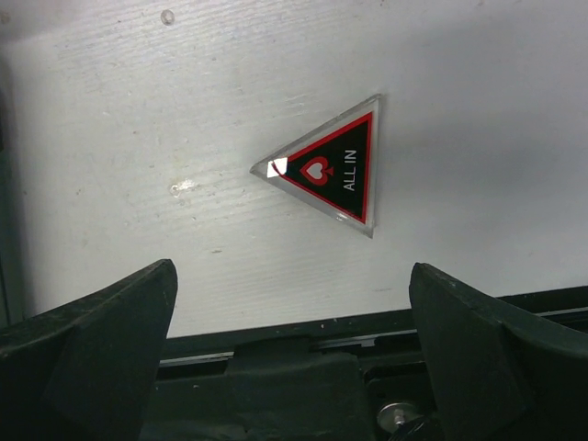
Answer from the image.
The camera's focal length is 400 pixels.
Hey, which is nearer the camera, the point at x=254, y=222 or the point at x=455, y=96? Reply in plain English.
The point at x=455, y=96 is in front.

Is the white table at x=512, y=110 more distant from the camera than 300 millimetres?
No.

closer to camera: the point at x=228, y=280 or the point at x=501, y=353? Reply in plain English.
Going with the point at x=501, y=353.

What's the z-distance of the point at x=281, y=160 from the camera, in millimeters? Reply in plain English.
Around 199 millimetres.

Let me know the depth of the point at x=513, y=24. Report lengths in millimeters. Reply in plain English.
It's 166 millimetres away.

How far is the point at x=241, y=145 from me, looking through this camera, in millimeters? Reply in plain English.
200 millimetres.

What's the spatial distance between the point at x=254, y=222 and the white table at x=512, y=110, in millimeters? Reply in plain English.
Around 138 millimetres, point to point.

